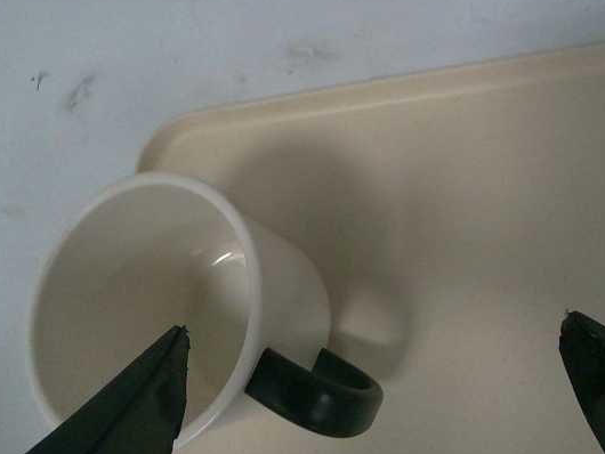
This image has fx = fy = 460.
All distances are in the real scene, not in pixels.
Input: How far is pixel (180, 314) located from pixel (40, 79)? Roughly is fine.
Output: Roughly 0.22m
Input: Find out if pixel (597, 418) is farther than 0.12m from the camera
Write 1 for yes and 0 for no.
Output: 0
Input: Say which is more distant from the camera: pixel (364, 146) or pixel (40, 79).
Output: Pixel (40, 79)
